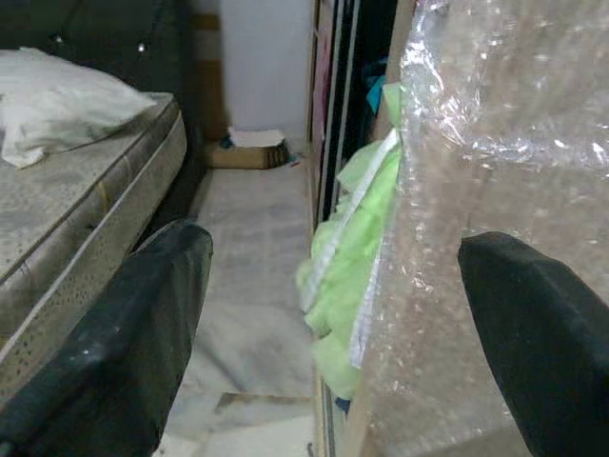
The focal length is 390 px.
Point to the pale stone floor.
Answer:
(252, 276)

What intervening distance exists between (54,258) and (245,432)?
0.513 metres

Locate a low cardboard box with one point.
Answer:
(247, 149)

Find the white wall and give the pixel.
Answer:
(262, 57)

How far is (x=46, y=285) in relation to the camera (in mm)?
656

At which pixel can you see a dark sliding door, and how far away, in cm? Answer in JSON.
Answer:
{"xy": [332, 106], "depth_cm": 97.8}

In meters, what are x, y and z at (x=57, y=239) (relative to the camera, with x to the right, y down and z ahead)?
(-0.450, 0.024, 0.704)

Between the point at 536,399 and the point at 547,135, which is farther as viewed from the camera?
the point at 547,135

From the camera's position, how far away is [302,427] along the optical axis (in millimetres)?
832

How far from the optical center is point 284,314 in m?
1.052

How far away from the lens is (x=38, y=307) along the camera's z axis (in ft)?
2.059

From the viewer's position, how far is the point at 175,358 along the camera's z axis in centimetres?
7.7

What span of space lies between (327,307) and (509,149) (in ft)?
2.091

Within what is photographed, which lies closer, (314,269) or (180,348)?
(180,348)

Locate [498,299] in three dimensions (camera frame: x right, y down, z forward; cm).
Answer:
(4.2, 1.6, 8.3)

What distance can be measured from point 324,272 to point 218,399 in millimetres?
391

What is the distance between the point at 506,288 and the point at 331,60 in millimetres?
970

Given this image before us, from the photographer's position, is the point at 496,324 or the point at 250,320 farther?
the point at 250,320

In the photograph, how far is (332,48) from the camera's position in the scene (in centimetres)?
93.4

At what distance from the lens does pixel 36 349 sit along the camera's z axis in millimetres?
612

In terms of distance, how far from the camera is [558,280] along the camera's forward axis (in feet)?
0.231
